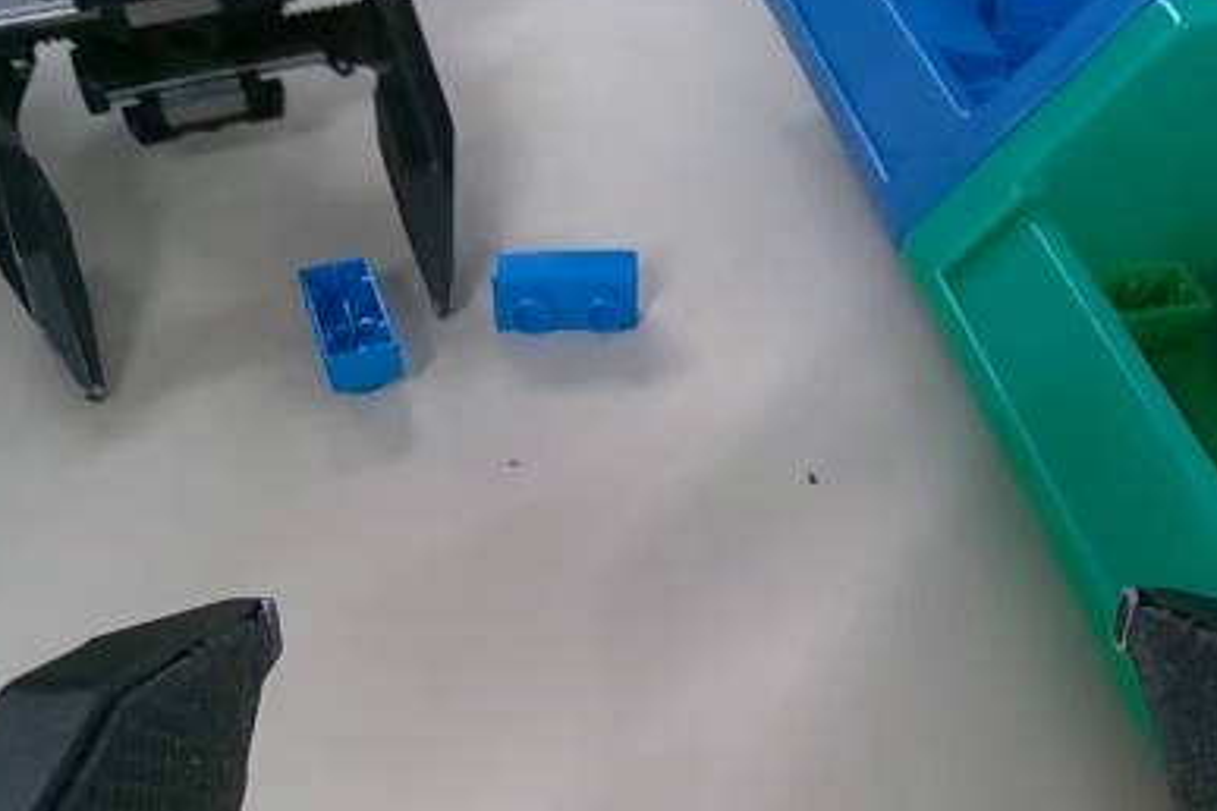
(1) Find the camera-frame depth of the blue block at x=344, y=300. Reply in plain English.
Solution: The camera sees the blue block at x=344, y=300 at a depth of 262 millimetres.
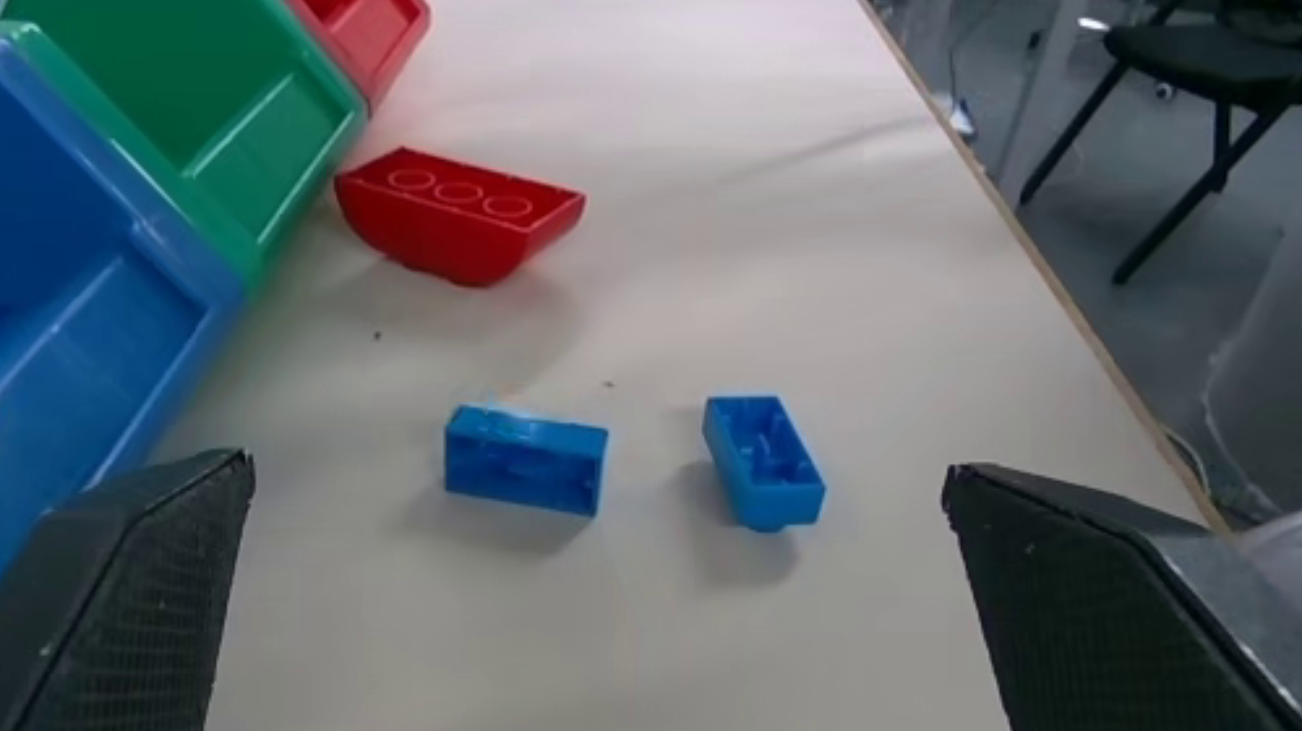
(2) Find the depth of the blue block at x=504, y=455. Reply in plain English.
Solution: The camera sees the blue block at x=504, y=455 at a depth of 206 millimetres.
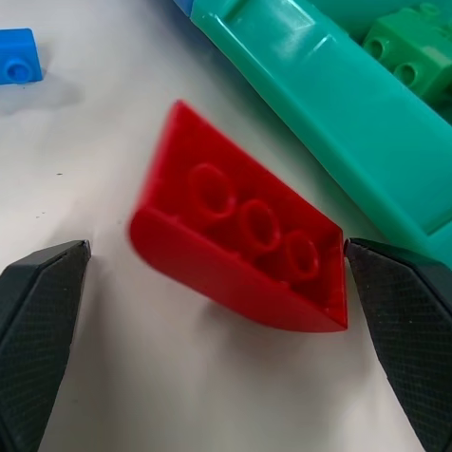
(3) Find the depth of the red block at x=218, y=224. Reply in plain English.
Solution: The camera sees the red block at x=218, y=224 at a depth of 76 millimetres.
